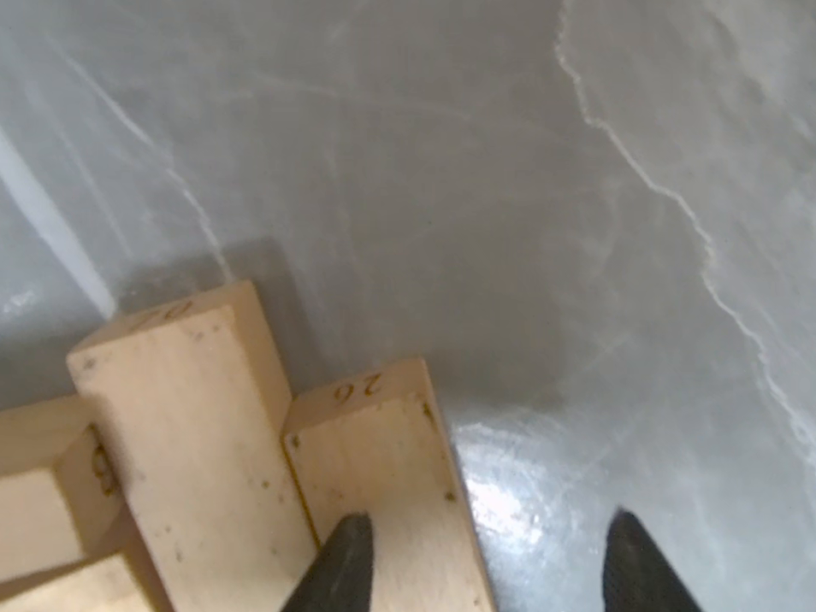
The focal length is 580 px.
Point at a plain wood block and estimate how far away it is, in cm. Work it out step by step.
Pixel: (179, 374)
Opposite edges: (136, 521), (284, 457)
Size in pixels = √((284 - 136)² + (521 - 457)²) = 161 px
True size ≈ 2.5 cm
Distance = focal length × true size / size in pixels = 580 × 2.5 / 161 = 9.0 cm
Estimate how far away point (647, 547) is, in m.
0.086
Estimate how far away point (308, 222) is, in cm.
10.1
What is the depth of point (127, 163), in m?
0.094
